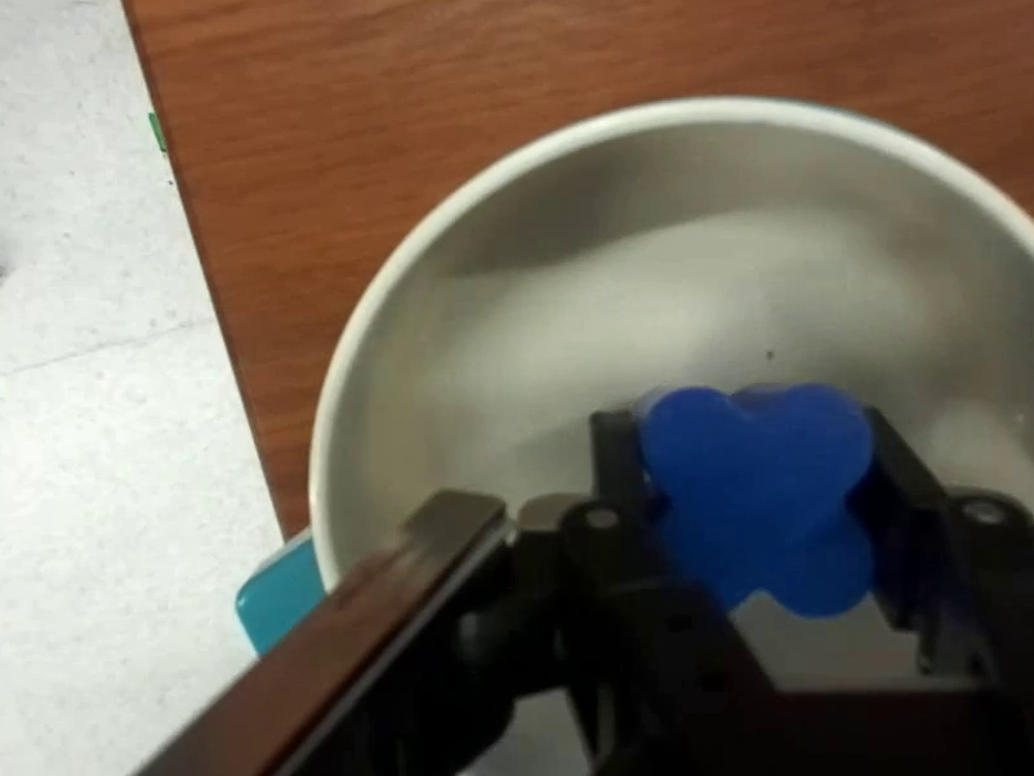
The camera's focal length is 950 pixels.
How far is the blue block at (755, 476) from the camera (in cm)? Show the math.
Physical span ≈ 3.3 cm
Edges: (755, 389), (757, 594)
Span in the image = √((757 − 755)² + (594 − 389)²) = 205 px
Distance = focal length × physical span ÷ span in the image = 950 × 3.3 ÷ 205 = 15.3 cm
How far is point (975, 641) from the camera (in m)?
0.103
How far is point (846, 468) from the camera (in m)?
0.148
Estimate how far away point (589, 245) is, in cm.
17.6
